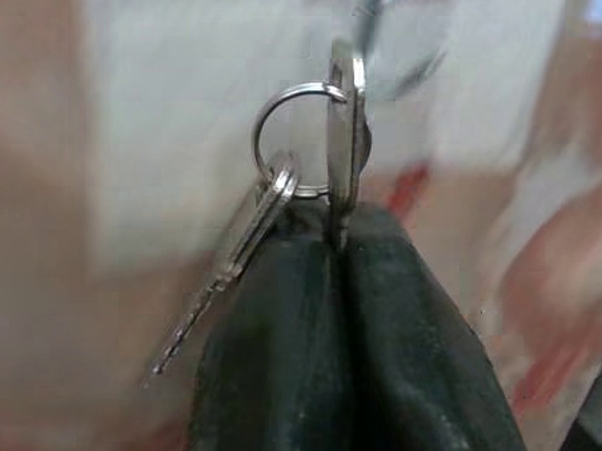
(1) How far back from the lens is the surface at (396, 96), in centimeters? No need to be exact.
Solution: 10
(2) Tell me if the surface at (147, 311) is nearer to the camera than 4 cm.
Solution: no
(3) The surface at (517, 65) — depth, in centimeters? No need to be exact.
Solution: 12
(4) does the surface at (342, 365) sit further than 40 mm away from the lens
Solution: yes
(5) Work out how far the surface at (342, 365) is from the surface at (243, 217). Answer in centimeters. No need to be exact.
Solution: 4
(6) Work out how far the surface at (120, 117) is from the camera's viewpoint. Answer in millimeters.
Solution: 83
